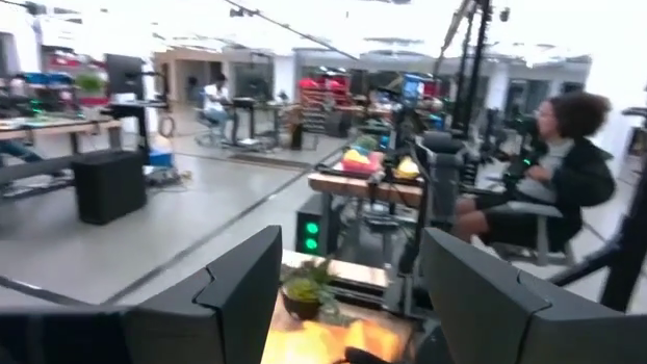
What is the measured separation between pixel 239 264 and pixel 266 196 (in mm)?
4089

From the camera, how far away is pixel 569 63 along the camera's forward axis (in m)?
4.588

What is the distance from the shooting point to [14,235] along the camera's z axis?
276.2 centimetres

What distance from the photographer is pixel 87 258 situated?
251.6 cm

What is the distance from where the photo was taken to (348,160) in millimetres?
2061

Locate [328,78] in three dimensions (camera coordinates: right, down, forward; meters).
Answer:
(0.078, -1.715, 5.599)

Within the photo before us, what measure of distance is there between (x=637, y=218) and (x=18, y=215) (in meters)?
4.246

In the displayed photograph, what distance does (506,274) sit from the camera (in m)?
0.071

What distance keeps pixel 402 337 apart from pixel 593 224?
157.24 inches

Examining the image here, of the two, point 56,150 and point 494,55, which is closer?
point 56,150

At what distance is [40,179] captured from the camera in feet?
11.349

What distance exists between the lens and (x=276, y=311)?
0.734 metres

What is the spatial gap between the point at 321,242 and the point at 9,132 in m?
2.653

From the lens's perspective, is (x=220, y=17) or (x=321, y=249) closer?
(x=321, y=249)

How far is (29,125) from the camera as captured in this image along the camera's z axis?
111.31 inches

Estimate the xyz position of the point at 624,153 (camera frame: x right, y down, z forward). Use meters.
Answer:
(3.883, -0.369, 4.263)

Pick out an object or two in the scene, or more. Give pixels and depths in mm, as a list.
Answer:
- seated person (553, 182): 1690 mm

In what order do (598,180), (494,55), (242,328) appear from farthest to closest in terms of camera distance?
(494,55), (598,180), (242,328)
